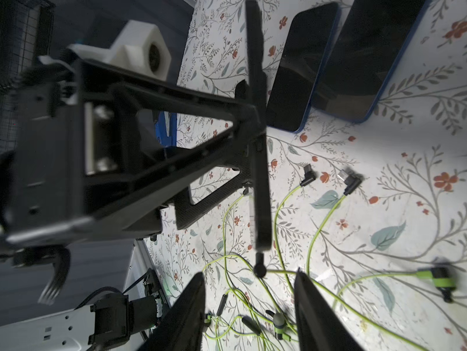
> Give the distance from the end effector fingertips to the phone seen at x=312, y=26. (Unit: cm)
About 27.9 centimetres
